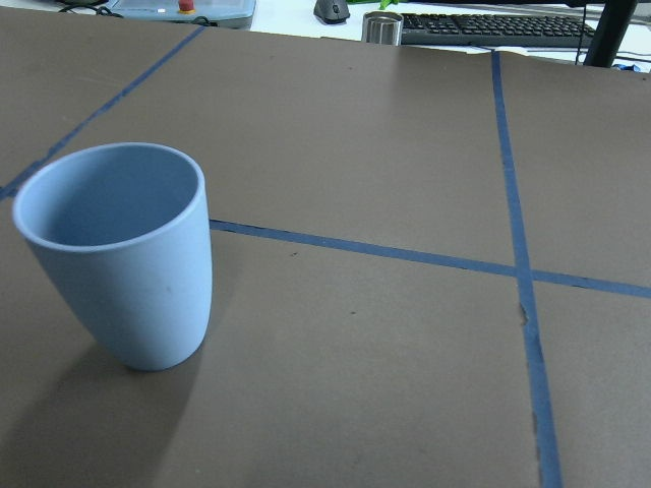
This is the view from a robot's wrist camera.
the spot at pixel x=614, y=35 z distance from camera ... 64.1 cm.
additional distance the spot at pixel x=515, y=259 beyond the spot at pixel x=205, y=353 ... 6.4 cm.
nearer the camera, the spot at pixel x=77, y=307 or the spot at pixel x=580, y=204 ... The spot at pixel x=77, y=307.
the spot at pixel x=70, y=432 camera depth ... 23.5 cm.
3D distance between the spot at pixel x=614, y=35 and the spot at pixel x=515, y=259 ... 49.7 cm.
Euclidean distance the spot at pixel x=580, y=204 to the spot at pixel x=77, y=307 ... 37.1 cm.
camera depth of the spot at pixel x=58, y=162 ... 22.2 cm.
